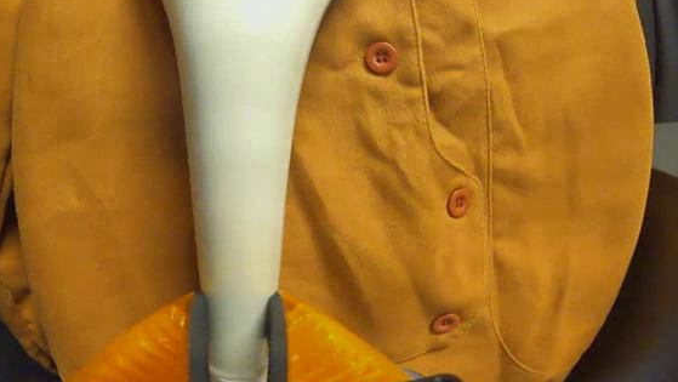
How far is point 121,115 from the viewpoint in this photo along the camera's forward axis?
0.151 meters

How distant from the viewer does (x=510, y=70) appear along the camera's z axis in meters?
0.171

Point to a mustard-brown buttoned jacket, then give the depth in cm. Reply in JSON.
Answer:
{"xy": [497, 74], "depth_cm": 17.0}

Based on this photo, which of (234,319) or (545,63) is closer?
(234,319)

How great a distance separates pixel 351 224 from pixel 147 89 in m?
0.112

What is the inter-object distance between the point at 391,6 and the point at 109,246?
17.9 centimetres

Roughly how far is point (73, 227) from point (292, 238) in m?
0.103

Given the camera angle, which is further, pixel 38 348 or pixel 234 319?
pixel 38 348

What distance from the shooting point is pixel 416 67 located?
0.531ft

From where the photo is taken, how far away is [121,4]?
0.139m

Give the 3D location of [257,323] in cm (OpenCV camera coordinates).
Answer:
(-2.5, 5.3, 12.8)

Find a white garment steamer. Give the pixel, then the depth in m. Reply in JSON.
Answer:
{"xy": [244, 36], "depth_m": 0.110}

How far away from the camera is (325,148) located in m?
0.165

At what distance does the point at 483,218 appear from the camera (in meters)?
0.182

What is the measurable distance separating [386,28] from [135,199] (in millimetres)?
140

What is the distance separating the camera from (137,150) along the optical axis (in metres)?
0.156

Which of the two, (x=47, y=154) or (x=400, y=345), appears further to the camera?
(x=400, y=345)

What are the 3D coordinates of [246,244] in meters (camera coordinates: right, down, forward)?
(-0.029, 0.020, 0.125)

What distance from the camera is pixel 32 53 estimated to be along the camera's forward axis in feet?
0.448
